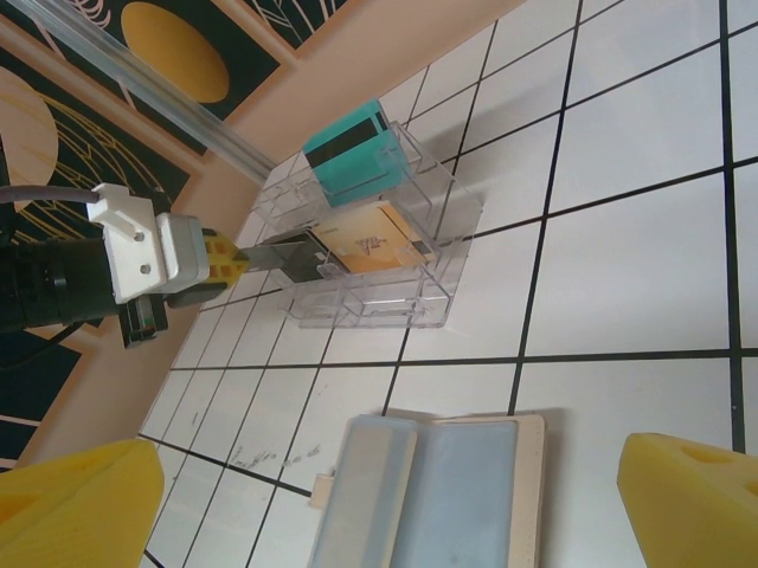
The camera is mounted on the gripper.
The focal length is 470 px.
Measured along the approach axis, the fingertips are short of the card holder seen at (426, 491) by 107 mm.
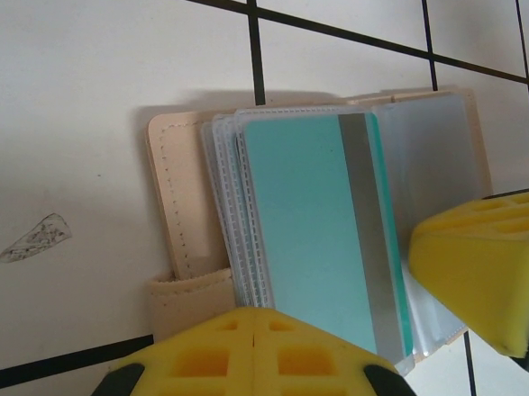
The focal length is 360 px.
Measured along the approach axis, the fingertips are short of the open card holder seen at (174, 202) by 18 mm.
